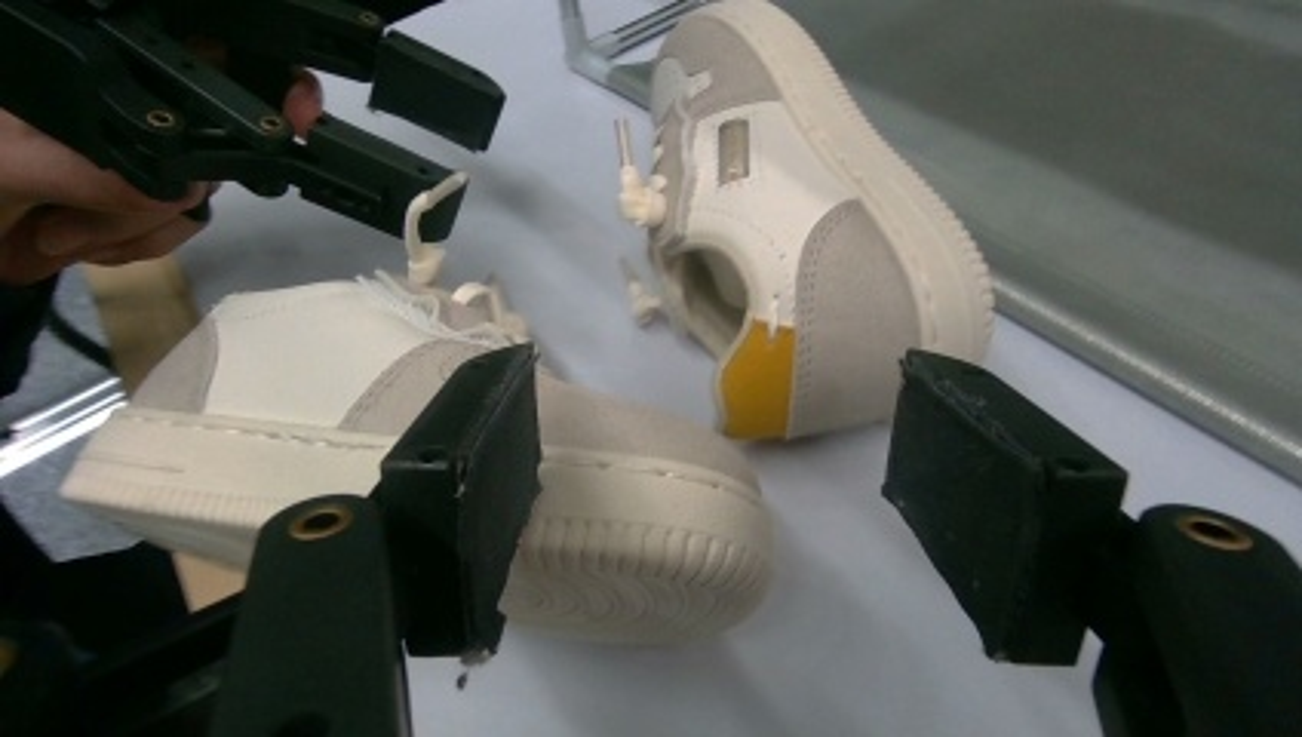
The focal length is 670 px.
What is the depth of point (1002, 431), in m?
0.075
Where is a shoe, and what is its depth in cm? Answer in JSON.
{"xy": [821, 268], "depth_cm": 15.5}
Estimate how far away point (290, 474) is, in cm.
11.2
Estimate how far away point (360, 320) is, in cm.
13.6
